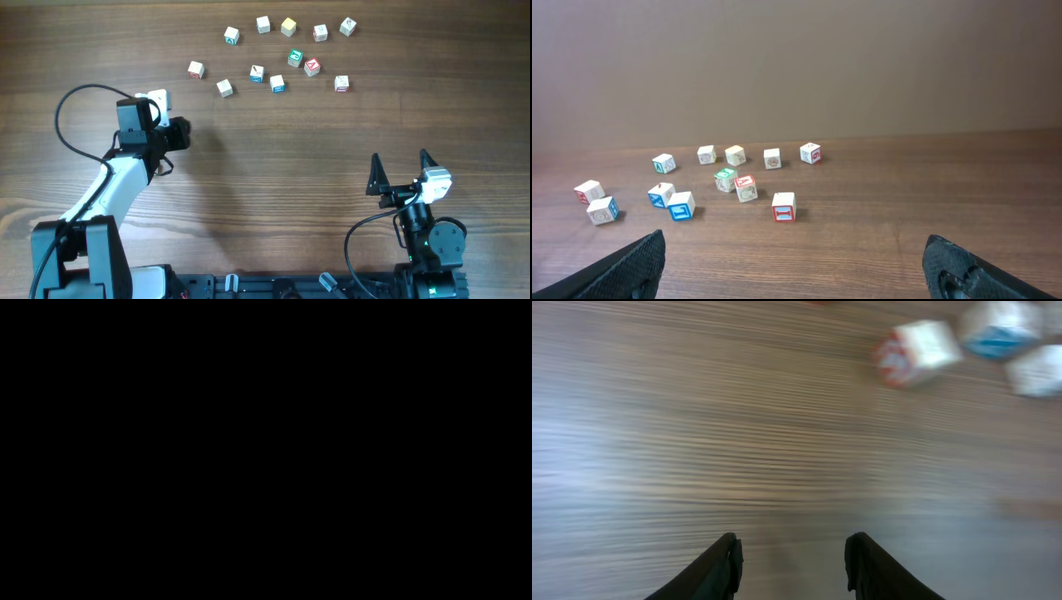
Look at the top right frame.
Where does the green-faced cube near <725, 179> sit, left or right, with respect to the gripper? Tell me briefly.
The answer is left.
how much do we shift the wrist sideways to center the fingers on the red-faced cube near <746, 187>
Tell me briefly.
Probably 7.9 cm left.
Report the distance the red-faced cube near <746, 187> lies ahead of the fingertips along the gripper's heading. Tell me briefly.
29.3 cm.
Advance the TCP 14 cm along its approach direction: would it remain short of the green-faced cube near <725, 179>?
Yep
